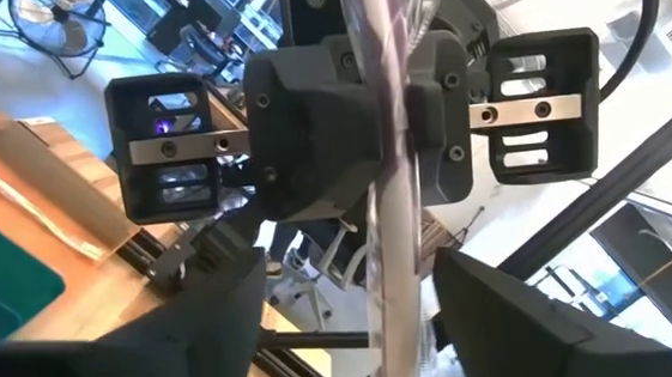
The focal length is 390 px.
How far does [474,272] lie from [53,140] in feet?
2.615

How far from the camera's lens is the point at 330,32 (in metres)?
0.163

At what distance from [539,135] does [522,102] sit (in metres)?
0.020

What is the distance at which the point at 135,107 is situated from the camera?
0.147 meters

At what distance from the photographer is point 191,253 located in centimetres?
67.5

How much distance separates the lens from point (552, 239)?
0.601 meters

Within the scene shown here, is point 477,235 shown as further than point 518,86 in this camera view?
Yes

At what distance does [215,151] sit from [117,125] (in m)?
0.038

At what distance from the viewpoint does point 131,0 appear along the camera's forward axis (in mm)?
3611

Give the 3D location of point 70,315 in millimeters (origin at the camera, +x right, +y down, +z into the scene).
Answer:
(-325, 155, 454)

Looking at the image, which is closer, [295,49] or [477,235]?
[295,49]

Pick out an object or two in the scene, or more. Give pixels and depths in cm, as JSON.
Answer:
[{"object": "toothbrush", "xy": [394, 229], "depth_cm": 8.3}]

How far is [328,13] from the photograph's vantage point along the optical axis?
0.530ft

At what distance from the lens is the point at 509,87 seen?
0.159 metres

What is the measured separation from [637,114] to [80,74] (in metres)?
4.215

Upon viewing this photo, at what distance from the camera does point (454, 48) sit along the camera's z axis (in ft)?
0.430

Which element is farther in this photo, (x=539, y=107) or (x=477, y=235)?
(x=477, y=235)

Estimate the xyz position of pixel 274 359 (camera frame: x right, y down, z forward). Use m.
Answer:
(-0.108, 0.301, 0.670)
